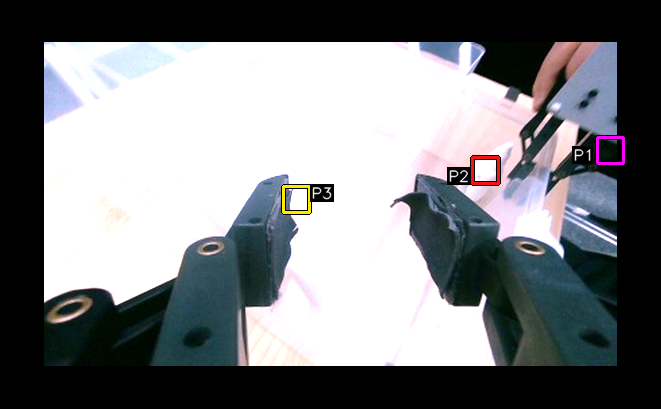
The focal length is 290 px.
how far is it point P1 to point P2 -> 103 mm
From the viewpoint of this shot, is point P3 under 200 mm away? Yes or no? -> no
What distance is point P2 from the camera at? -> 324 mm
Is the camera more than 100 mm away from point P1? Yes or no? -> yes
